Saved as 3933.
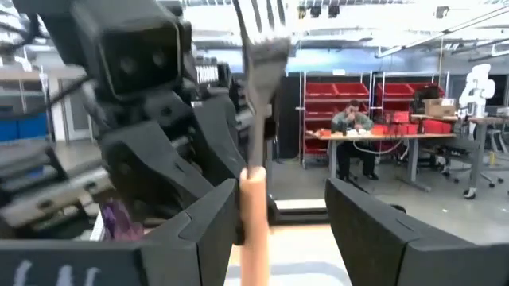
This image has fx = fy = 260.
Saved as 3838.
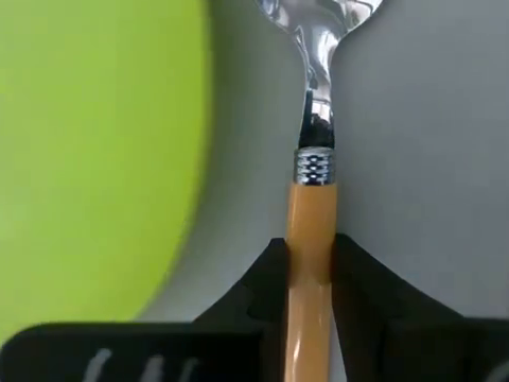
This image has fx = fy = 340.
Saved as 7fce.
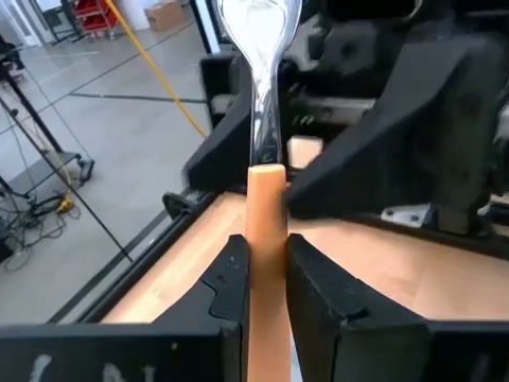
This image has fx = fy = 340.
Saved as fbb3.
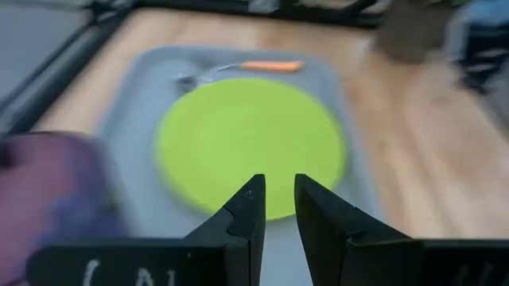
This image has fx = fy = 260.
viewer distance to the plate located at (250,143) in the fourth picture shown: 353 mm
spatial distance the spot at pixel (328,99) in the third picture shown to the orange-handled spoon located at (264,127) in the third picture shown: 76 mm
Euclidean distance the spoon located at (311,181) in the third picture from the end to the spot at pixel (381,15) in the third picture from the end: 50 mm
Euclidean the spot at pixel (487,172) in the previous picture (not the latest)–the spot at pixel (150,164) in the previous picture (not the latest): 2661 mm
